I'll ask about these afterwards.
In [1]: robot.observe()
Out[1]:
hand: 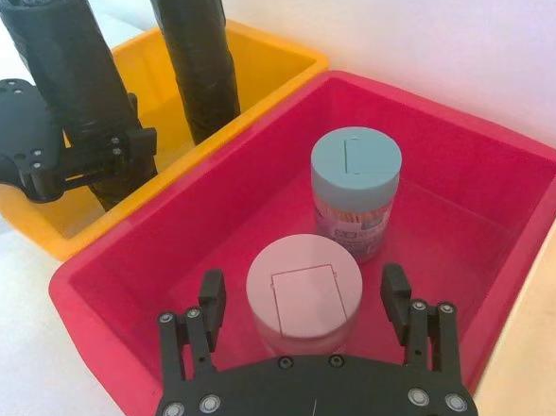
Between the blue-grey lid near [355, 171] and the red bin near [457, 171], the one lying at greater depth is the red bin.
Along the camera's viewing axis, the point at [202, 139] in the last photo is 30.9cm out.
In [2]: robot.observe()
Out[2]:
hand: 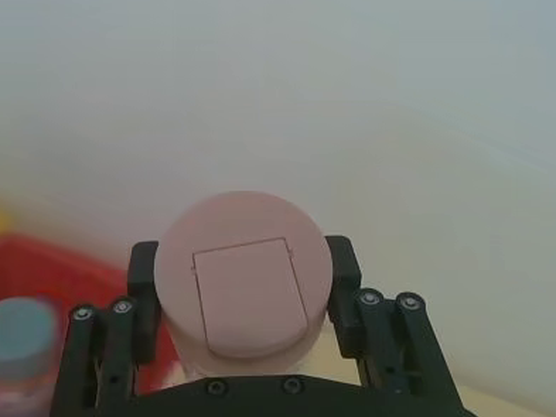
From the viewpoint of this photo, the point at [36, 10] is 35.4cm away.
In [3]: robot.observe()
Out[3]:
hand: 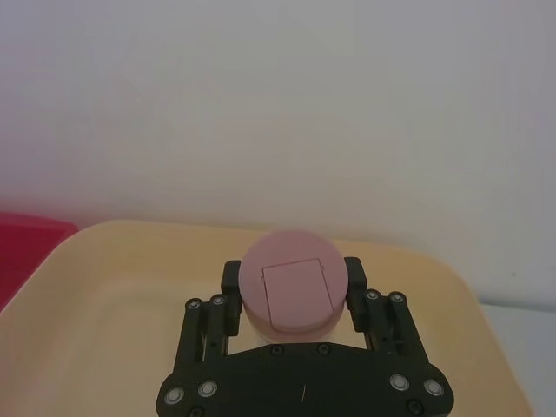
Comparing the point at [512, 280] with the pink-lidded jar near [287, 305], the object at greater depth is the point at [512, 280].
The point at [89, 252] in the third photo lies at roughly 30.7cm from the camera.
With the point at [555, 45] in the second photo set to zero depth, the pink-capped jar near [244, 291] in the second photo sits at -11.8cm.
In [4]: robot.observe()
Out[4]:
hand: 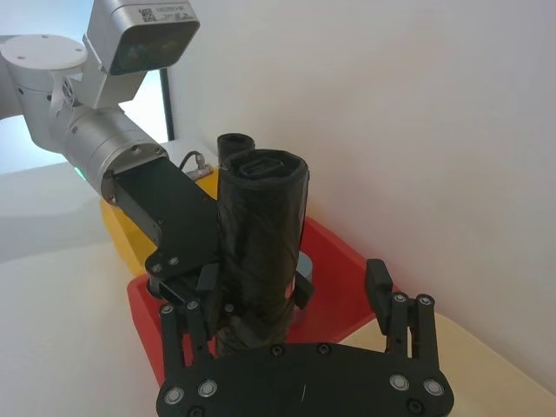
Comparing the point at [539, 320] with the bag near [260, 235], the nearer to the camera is the bag near [260, 235].
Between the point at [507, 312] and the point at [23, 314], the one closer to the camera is the point at [507, 312].
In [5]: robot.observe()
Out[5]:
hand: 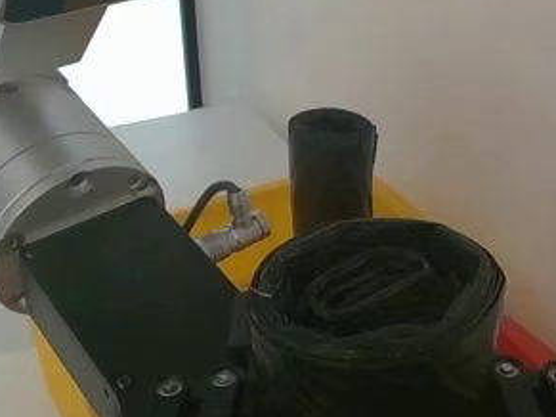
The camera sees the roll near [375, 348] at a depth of 11.2cm.
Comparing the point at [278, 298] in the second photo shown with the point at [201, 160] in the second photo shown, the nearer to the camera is the point at [278, 298] in the second photo shown.
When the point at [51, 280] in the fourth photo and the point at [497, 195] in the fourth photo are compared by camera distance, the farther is the point at [51, 280] in the fourth photo.
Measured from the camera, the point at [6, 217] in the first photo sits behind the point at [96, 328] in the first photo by 4.8cm.
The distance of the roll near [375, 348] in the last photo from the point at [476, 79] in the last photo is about 35.6cm.
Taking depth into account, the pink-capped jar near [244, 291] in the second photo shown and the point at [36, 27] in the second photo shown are 29.7cm apart.
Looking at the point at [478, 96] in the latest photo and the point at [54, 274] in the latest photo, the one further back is the point at [478, 96] in the latest photo.
